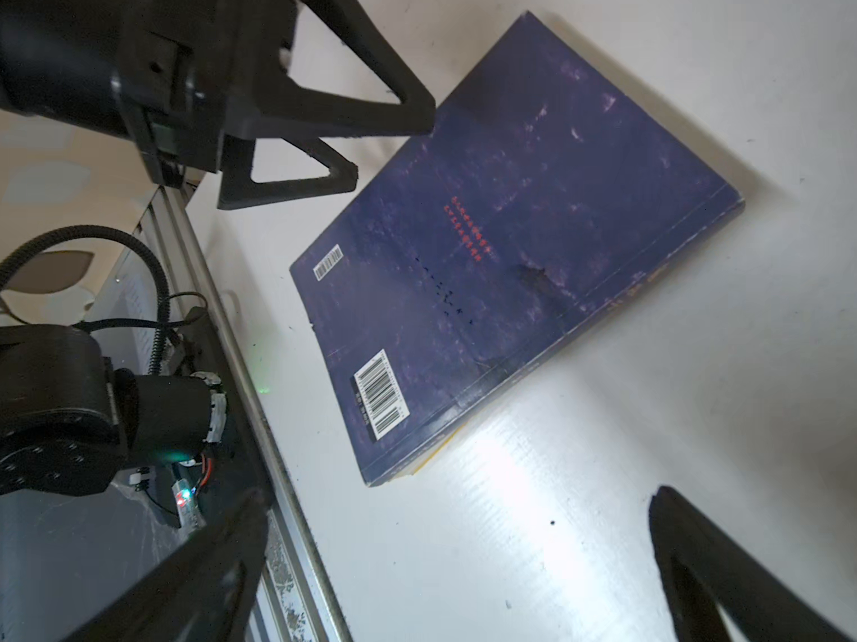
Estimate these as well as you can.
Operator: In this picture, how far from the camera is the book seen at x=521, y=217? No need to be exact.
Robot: Around 18 cm
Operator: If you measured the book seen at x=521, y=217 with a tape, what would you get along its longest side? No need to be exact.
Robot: Around 20 cm
